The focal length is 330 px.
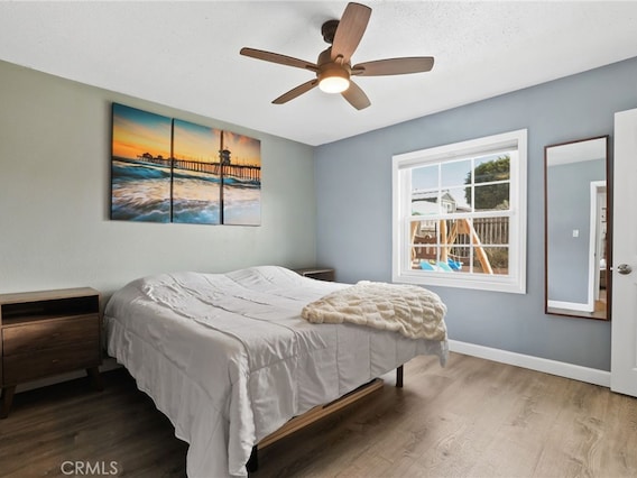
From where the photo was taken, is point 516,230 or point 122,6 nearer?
point 122,6

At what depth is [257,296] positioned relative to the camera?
2.64 m

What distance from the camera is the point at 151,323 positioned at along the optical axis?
6.47 feet

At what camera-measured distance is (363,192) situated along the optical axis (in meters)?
4.22

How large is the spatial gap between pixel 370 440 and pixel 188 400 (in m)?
1.07

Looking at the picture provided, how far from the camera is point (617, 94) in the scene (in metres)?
2.66

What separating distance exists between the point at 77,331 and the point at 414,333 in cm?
243

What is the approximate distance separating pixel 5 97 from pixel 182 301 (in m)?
2.06

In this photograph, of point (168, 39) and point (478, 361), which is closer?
point (168, 39)

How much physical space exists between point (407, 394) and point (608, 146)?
2.51 meters

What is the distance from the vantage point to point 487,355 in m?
3.26

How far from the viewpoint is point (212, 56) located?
2.39 meters

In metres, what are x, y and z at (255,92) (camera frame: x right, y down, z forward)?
(-0.59, -1.35, 2.97)

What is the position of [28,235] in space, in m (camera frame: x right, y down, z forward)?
(-2.28, -0.03, 2.45)

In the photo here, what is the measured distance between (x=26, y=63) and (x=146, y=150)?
3.33ft

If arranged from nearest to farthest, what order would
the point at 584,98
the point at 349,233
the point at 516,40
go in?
the point at 516,40, the point at 584,98, the point at 349,233

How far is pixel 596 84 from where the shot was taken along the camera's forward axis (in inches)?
108

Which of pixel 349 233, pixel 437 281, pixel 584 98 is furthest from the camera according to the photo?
pixel 349 233

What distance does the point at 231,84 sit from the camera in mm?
2811

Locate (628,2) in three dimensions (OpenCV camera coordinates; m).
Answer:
(1.81, -1.38, 2.00)

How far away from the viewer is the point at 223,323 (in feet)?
5.81

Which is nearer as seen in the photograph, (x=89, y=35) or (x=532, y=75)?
(x=89, y=35)

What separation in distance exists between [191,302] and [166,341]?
585 mm
